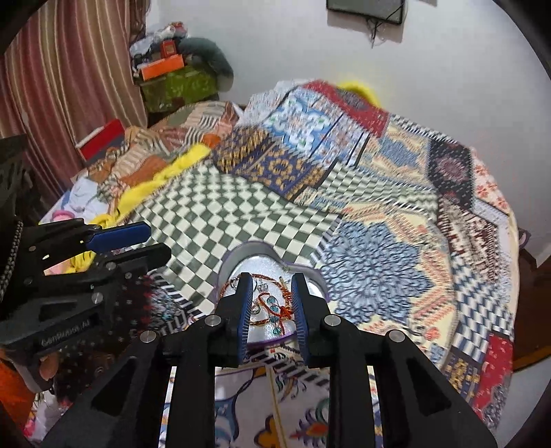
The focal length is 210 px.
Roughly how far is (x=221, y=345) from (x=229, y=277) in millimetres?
129

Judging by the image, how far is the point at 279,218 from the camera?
259 mm

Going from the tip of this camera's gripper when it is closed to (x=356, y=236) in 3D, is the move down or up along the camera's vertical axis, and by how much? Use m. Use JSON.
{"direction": "up", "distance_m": 0.027}

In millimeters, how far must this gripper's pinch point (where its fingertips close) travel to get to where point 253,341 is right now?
59

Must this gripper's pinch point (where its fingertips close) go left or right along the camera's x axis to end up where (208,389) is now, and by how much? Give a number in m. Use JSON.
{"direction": "left", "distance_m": 0.019}

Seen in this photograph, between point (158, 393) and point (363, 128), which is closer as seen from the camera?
point (158, 393)

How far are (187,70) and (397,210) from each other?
4.911 feet

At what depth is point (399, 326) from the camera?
14.8cm

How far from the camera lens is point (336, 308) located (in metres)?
0.186

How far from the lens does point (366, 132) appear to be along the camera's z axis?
452 mm

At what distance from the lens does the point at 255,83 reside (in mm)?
1262

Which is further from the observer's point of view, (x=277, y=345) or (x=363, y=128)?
(x=363, y=128)

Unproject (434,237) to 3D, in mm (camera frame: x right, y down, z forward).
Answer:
(213, 13, 212)

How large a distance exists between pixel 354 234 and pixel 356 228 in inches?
0.46

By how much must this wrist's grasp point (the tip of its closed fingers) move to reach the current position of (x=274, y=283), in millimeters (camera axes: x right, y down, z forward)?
(4, 14, 60)

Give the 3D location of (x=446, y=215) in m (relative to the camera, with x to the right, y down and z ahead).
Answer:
(0.292, -0.020, 0.260)

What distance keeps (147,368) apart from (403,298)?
0.696 ft

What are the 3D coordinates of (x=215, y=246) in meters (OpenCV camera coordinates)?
(-0.062, 0.022, 0.242)

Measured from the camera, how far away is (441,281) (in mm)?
165

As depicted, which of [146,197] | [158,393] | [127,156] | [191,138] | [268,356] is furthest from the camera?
[191,138]

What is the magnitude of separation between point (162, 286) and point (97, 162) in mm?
821

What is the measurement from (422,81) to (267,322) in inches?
51.29

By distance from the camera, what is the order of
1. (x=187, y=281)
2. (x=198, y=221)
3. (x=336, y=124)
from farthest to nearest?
(x=336, y=124) > (x=198, y=221) > (x=187, y=281)

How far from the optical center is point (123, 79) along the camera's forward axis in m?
1.028

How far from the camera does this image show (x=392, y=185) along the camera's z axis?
33.6cm

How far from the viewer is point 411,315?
15.2 centimetres

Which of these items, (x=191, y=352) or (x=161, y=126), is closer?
(x=191, y=352)
